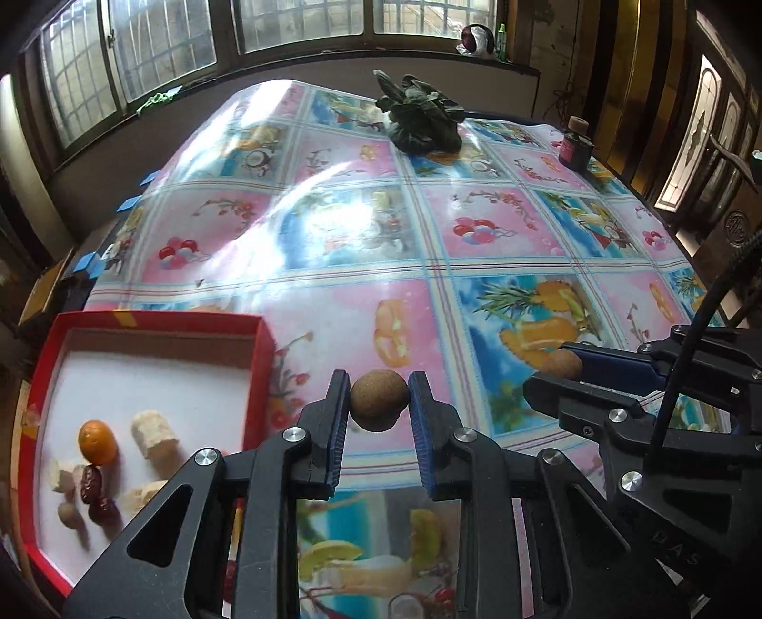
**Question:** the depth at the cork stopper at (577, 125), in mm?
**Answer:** Depth: 320 millimetres.

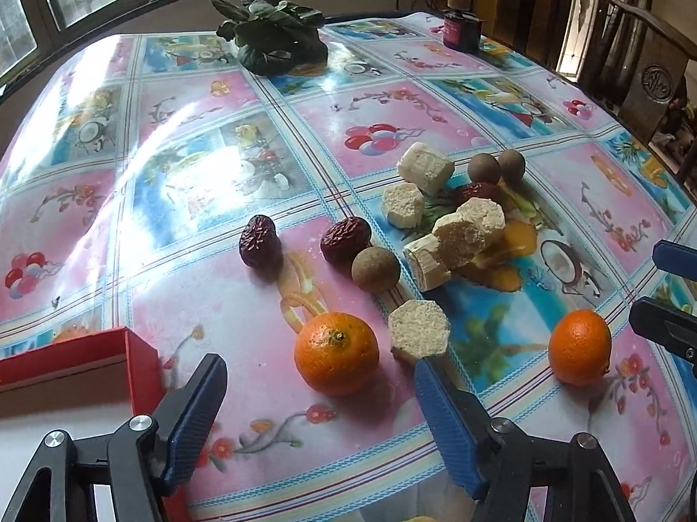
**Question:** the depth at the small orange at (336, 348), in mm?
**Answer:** Depth: 112 millimetres.

